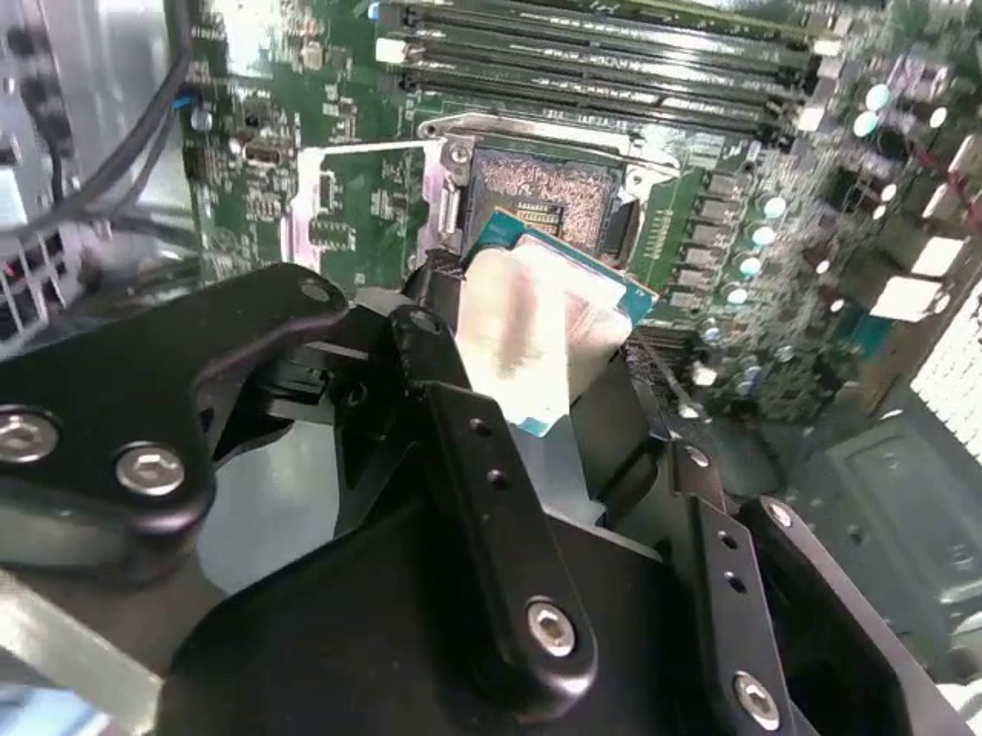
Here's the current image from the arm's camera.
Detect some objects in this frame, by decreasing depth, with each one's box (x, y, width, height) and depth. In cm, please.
1. black cable: [110, 215, 88, 36], 27.6 cm
2. black cable: [87, 110, 89, 112], 26.5 cm
3. black cable: [25, 101, 39, 104], 24.6 cm
4. green computer motherboard: [186, 0, 796, 420], 24.3 cm
5. black cable: [0, 0, 192, 239], 19.3 cm

